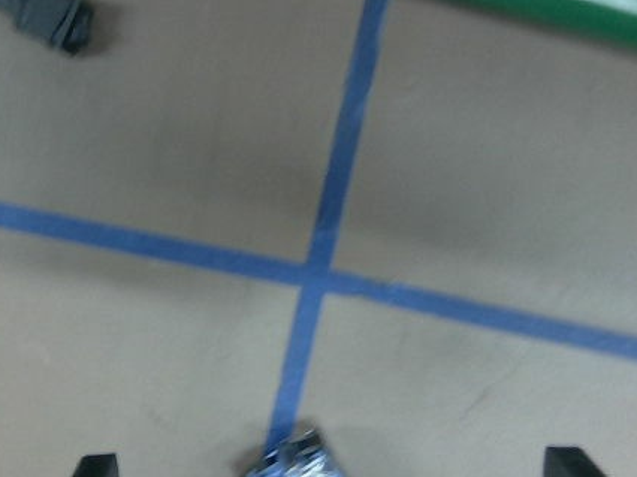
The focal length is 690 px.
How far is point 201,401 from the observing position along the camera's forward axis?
0.281 metres

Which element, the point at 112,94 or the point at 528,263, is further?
the point at 528,263

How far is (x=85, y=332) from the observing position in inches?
10.72

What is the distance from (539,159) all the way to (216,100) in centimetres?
13.0

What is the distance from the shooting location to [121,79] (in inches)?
10.30

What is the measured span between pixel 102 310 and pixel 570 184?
7.60 inches

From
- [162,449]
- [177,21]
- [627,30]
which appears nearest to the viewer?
[627,30]

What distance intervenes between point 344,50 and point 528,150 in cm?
8.3

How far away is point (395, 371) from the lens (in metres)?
0.287

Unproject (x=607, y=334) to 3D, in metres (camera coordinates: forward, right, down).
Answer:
(0.294, 0.118, 0.039)

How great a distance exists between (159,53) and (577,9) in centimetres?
14.8

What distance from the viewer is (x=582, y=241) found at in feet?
0.943

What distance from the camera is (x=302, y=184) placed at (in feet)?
0.897

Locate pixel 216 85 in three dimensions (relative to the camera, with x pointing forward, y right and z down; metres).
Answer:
(0.265, -0.040, -0.059)

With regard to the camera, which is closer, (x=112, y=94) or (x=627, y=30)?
(x=627, y=30)

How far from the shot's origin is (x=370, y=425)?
28.9 centimetres

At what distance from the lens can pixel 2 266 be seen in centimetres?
26.6

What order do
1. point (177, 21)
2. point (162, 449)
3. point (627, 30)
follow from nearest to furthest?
point (627, 30)
point (177, 21)
point (162, 449)

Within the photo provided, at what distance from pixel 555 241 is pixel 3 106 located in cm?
22.4

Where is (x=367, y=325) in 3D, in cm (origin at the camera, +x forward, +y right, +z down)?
(28.4, 1.9, 3.5)

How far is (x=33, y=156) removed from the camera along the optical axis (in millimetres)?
262

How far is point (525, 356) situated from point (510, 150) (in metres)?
0.085
